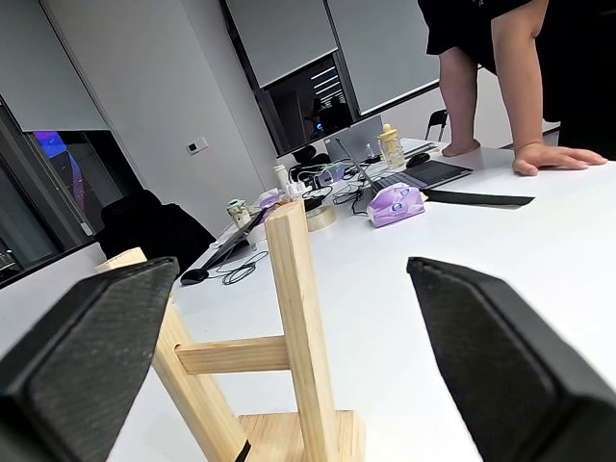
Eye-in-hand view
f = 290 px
What distance is the seat board at x=290, y=435 from the camera at?
Answer:
267 mm
How much further from the lens than the crossbar at x=230, y=353 is the spot at x=417, y=398?
Answer:
77 mm
So how far away from us is the spot at x=598, y=261 in this picture?
Answer:
338 mm
What is the distance between the camera and the spot at x=520, y=252?
Answer:
413 mm
how far away is the spot at x=271, y=196 from the camera in this shot
Answer:
1477 mm
Distance to the spot at x=474, y=199 exceeds distance to the spot at x=419, y=358 by how much?
Answer:
312 mm
More than 400 mm between the camera and the spot at x=452, y=109?
Answer:
Yep
The spot at x=474, y=199 from the spot at x=271, y=196, distance?
Answer:
1001 mm
